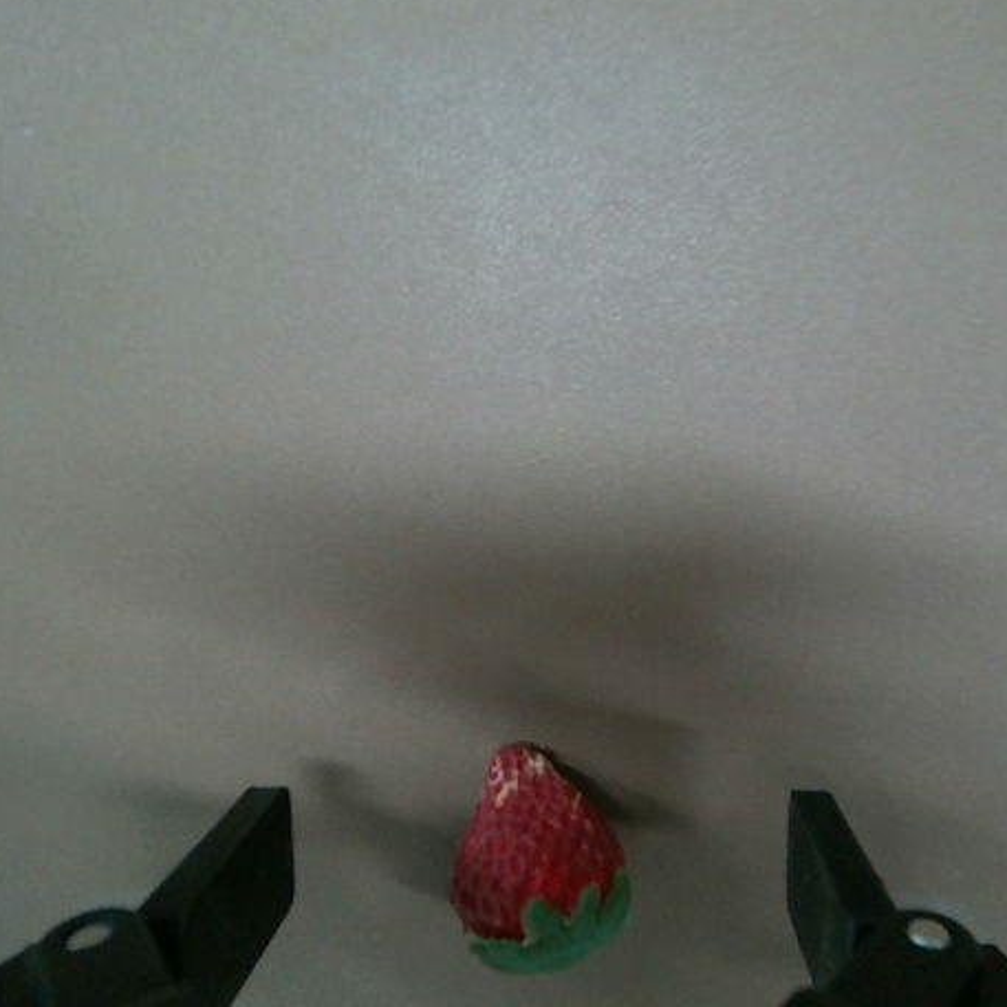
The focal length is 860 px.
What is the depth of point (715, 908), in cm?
16.4
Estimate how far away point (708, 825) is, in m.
0.162
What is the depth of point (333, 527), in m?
0.157
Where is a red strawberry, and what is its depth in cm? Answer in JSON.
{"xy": [540, 895], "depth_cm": 14.4}
